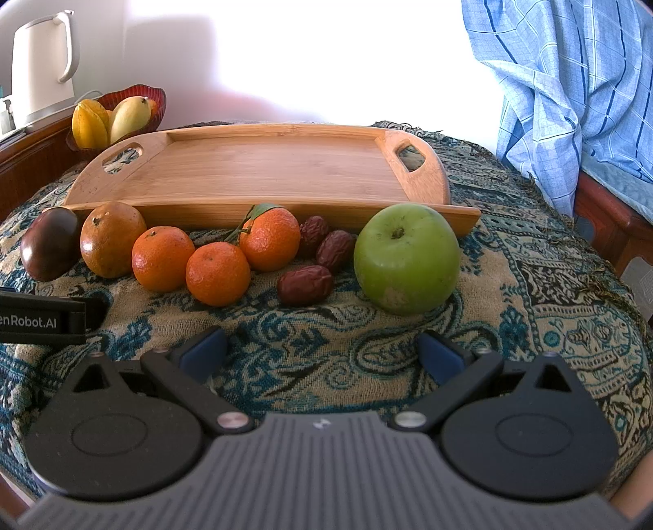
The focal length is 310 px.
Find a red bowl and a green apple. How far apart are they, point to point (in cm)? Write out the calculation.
Red bowl: pixel (109, 100), depth ~ 47.7 cm
Green apple: pixel (407, 252), depth ~ 14.1 cm
Difference across the image ~ 61.4 cm
Depth difference = 47.7 - 14.1 = 33.6 cm
Distance = sqrt(difference across the image**2 + depth difference**2) = sqrt(61.4**2 + 33.6**2) = 70.0 cm
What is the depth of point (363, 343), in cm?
15.1
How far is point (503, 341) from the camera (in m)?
0.150
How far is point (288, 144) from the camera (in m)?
0.369
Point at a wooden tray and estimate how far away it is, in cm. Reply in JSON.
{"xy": [196, 177], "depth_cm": 28.0}
